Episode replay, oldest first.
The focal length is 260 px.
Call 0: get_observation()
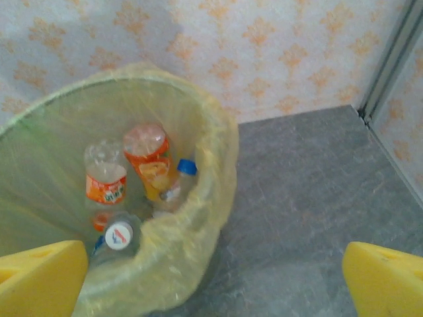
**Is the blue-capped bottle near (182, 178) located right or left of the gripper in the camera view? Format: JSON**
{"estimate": "left"}

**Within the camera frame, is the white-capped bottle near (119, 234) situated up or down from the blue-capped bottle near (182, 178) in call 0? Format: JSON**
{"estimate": "down"}

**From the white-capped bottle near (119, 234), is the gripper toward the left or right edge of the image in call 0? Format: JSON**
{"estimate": "right"}

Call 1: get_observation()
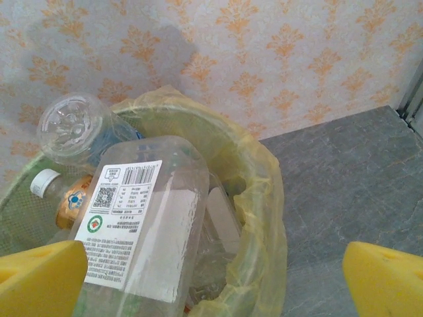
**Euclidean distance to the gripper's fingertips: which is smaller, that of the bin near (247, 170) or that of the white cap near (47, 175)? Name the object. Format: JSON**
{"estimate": "bin"}

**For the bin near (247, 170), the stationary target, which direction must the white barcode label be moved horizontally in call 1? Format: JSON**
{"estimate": "right"}

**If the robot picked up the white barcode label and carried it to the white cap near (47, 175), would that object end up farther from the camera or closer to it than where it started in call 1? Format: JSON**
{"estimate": "farther"}

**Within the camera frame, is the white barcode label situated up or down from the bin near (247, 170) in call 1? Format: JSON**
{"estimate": "down"}

